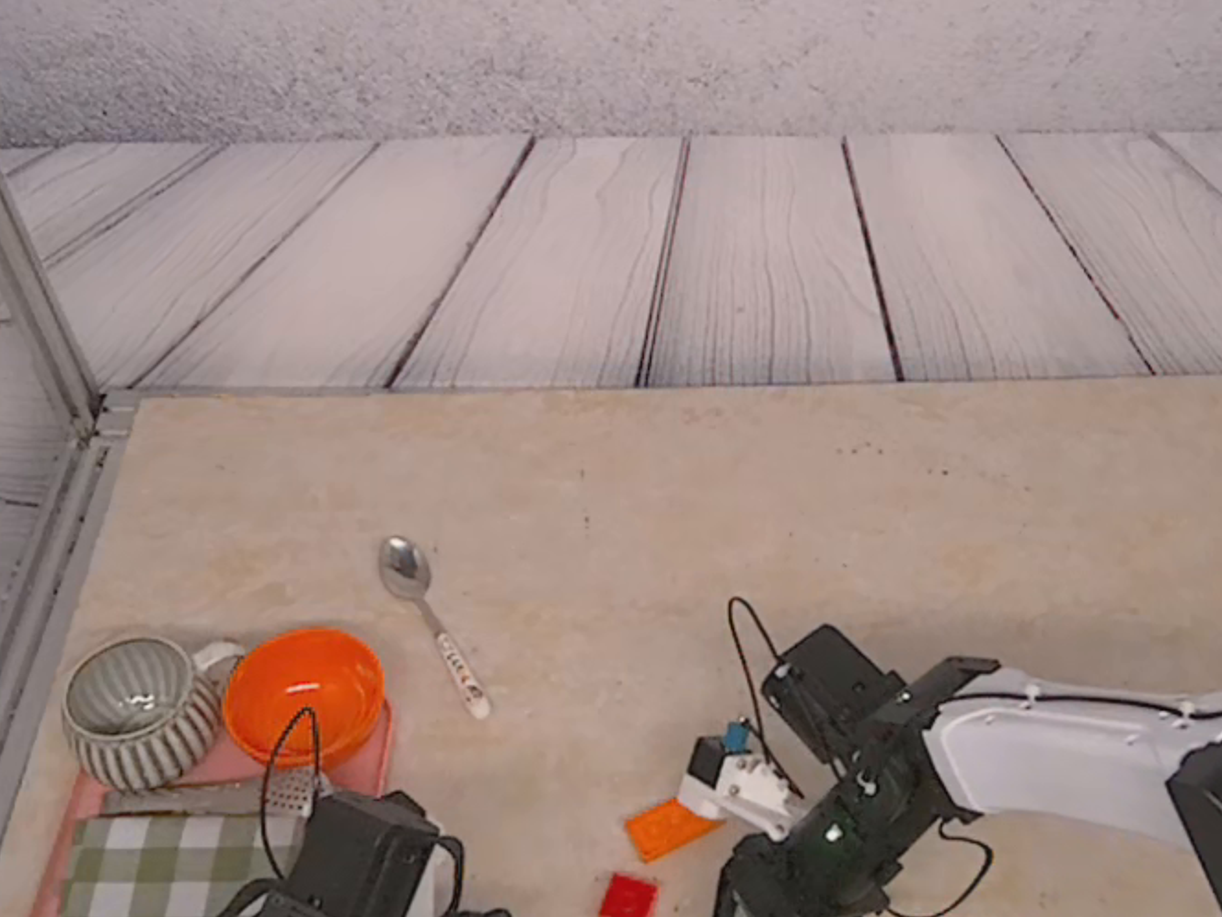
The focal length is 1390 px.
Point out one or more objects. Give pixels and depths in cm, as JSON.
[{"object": "red lego brick", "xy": [628, 903], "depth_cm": 91.3}, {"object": "metal spoon", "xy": [402, 558], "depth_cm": 109.9}, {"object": "grey ribbed cup", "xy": [142, 713], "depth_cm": 101.8}]
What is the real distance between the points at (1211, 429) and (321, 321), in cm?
78.6
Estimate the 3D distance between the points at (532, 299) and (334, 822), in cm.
61.6
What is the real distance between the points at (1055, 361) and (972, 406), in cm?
9.0
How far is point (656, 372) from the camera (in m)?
1.26
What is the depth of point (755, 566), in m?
1.12
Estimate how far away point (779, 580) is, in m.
1.11
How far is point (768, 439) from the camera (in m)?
1.21
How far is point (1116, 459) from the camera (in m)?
1.19
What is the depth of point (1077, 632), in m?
1.07
